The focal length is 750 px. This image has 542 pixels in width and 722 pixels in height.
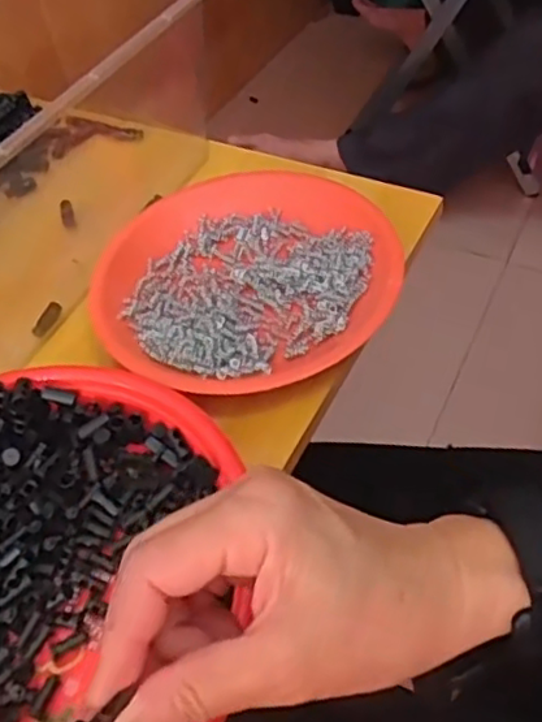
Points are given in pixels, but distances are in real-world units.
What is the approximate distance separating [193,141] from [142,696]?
458mm

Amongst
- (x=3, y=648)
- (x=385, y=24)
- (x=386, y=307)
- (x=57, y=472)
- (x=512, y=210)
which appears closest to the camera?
(x=3, y=648)

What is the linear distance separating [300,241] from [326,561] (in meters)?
0.305

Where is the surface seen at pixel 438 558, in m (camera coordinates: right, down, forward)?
(0.061, 0.069, 0.276)

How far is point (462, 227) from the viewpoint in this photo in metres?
1.220

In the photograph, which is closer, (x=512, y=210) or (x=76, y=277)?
(x=76, y=277)

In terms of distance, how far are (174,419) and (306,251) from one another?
0.151 m

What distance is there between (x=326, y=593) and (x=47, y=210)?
0.425 m

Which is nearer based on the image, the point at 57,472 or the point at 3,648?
the point at 3,648

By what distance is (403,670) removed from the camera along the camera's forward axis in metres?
0.261

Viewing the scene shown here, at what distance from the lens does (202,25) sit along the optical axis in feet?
4.687

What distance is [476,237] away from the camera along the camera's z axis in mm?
1207

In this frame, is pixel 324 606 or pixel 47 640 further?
pixel 47 640

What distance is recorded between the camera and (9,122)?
25.55 inches

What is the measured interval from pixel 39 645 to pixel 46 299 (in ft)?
0.745

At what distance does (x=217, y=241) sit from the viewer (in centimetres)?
52.8

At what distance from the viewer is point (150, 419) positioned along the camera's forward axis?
42.3 cm

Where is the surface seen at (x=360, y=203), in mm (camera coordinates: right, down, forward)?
(63, -110, 509)

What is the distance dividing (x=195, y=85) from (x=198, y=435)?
1.298m

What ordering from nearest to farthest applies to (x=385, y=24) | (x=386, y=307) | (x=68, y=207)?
(x=386, y=307)
(x=68, y=207)
(x=385, y=24)

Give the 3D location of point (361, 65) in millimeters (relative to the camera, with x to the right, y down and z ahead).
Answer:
(216, -701, 1688)

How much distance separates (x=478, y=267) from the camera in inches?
46.17

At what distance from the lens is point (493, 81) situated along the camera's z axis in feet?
3.241
